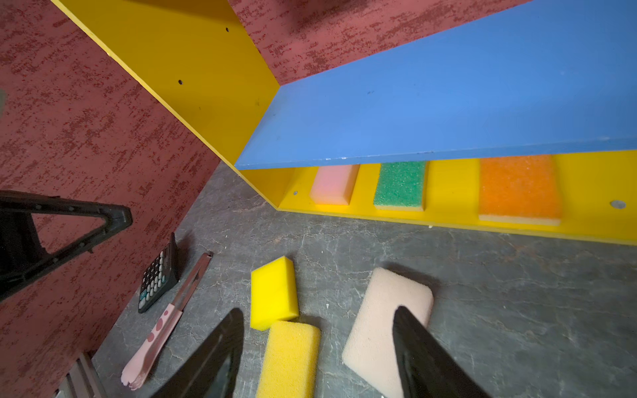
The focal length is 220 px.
Q: To slide the orange sponge near x=518, y=180 to the nearest side edge of the photo, which way should it move, left or right?
A: right
Q: Assuming grippers parked at each side edge of the image and the closer one picks things up, will the left gripper pick up the orange sponge near x=518, y=180?
A: no
Q: If the yellow sponge near x=288, y=372 tows the green sponge near x=401, y=180 behind it, which way is the pair heading in the image, right or left?
A: left
Q: If y coordinates were measured upward from the bottom edge of the photo, which of the white sponge near x=392, y=291 or the orange sponge near x=518, y=180 would have the smaller y?
A: the white sponge
Q: For someone standing across from the camera and looking straight back at it, is the green sponge near x=401, y=180 to the right or left of the yellow sponge near x=288, y=372?
A: left
